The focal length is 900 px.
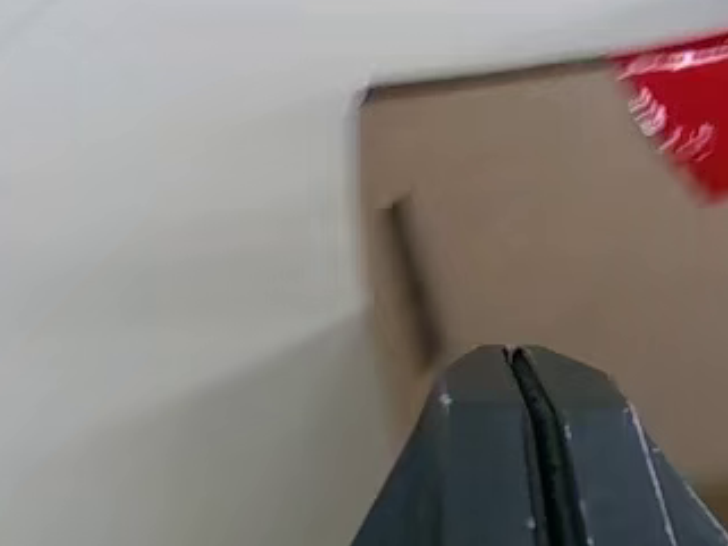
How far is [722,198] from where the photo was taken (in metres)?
0.137

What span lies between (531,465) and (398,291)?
0.212ft

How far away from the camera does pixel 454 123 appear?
154mm

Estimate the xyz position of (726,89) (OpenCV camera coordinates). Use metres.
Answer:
(0.065, -0.033, 0.156)

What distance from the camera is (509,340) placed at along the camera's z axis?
12.0cm

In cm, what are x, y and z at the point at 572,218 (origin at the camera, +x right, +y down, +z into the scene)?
(3.2, -0.9, 13.7)

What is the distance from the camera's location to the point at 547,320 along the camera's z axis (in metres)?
0.122

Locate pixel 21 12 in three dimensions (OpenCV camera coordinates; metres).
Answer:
(-0.113, -0.086, 0.308)

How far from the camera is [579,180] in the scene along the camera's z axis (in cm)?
14.3

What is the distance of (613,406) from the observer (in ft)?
0.235

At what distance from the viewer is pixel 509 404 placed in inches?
2.90

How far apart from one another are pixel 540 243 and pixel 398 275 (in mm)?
22

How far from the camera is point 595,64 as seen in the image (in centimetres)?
16.3

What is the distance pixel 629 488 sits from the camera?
0.210 feet
